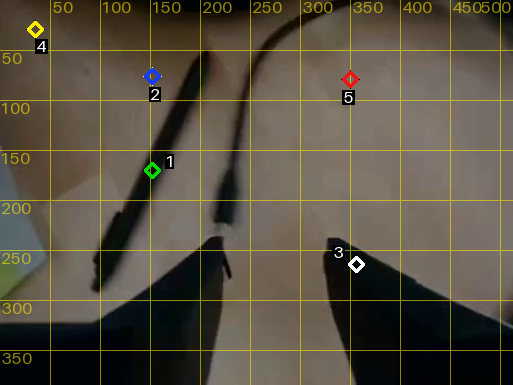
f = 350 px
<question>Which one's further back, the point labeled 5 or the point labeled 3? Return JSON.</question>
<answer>{"value": "point labeled 5"}</answer>
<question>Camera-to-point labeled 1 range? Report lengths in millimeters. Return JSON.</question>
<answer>{"value_mm": 193}</answer>
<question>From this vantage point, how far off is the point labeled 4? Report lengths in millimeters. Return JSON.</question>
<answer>{"value_mm": 211}</answer>
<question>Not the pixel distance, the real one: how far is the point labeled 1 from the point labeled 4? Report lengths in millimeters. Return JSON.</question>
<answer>{"value_mm": 123}</answer>
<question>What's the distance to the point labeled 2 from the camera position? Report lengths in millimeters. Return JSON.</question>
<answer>{"value_mm": 204}</answer>
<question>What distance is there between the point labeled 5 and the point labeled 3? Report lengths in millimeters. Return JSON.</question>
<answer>{"value_mm": 144}</answer>
